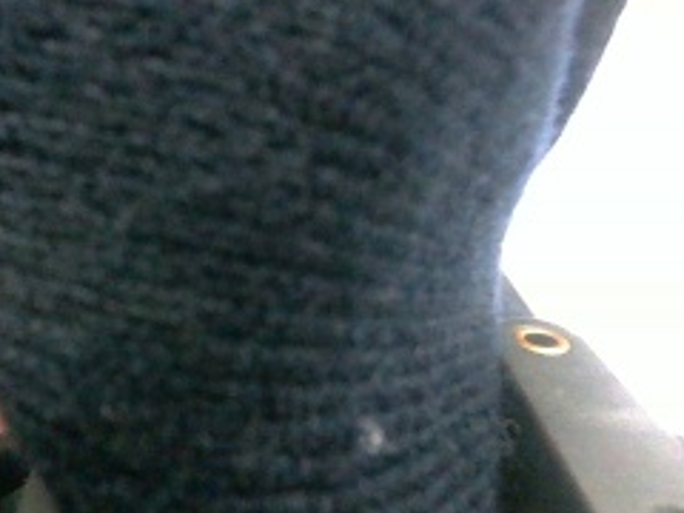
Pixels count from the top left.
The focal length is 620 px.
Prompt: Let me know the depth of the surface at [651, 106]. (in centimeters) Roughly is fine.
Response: It's 46 cm away.

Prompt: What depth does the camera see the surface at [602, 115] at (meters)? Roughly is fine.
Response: Approximately 0.45 m.

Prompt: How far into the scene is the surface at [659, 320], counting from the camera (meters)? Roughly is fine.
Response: It's roughly 0.31 m from the lens.

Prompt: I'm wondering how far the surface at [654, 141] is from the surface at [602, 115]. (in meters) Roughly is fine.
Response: The distance is about 0.04 m.

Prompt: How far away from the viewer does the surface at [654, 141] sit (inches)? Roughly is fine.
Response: 17 in from the camera.

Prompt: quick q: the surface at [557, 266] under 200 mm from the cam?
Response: no

